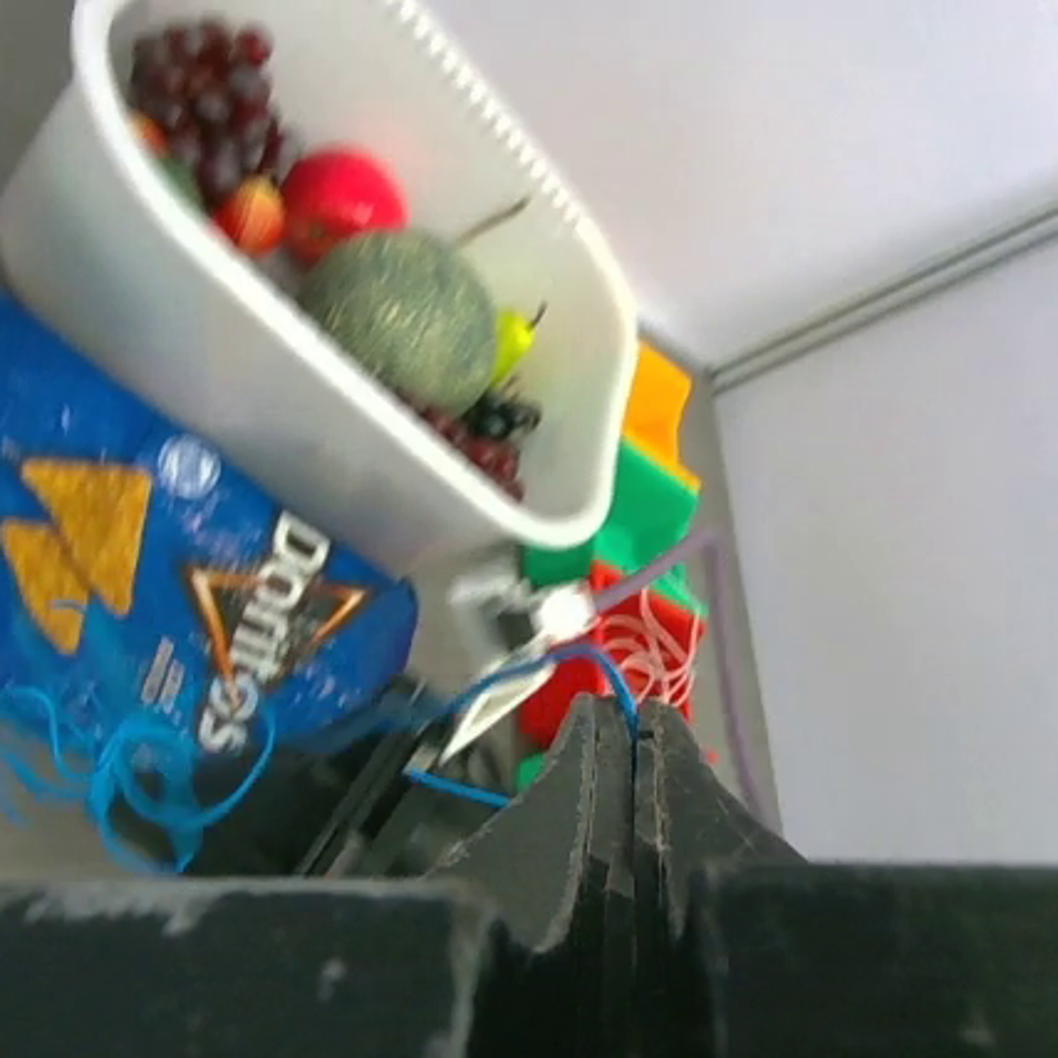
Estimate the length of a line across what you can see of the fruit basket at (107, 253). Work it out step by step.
Actual span ≈ 34.1 cm
Edges: (73, 48), (615, 449)
Span in the image = √((615 - 73)² + (449 - 48)²) = 674 px
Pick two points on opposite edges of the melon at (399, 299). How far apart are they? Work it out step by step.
Actual span ≈ 11.0 cm
Edges: (343, 243), (485, 385)
Span in the image = √((485 - 343)² + (385 - 243)²) = 201 px
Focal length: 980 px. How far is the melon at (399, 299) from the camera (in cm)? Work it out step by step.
Depth = focal length · actual span / span in the image = 980 · 11.0 / 201 = 53.6 cm
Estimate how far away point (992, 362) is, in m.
0.983
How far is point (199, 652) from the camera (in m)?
0.474
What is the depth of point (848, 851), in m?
0.956
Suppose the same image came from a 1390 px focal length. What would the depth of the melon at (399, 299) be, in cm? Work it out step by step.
Depth = focal length · actual span / span in the image = 1390 · 11.0 / 201 = 76.1 cm
